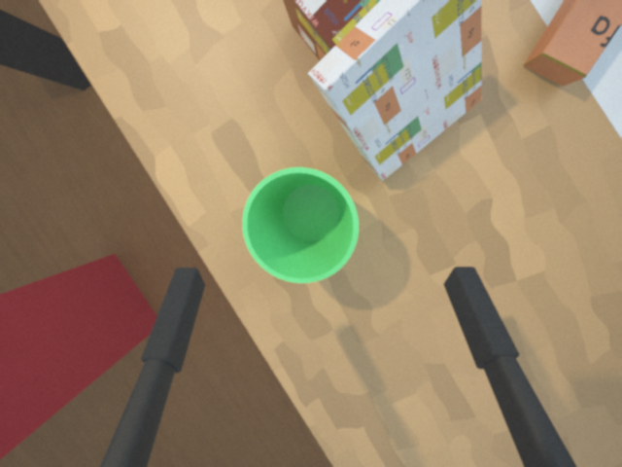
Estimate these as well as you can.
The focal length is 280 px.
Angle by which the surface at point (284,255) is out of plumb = 8°
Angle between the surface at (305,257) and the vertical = 10°
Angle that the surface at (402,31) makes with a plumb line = 38°
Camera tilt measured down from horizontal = 76°
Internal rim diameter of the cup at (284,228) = 61 millimeters
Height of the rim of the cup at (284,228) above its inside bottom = 57 millimeters
